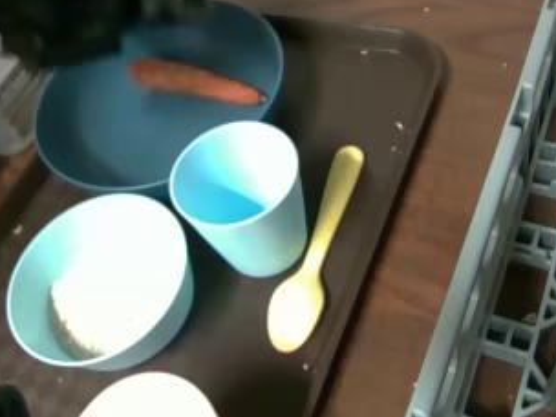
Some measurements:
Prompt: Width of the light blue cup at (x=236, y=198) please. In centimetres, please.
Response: 9.6 cm

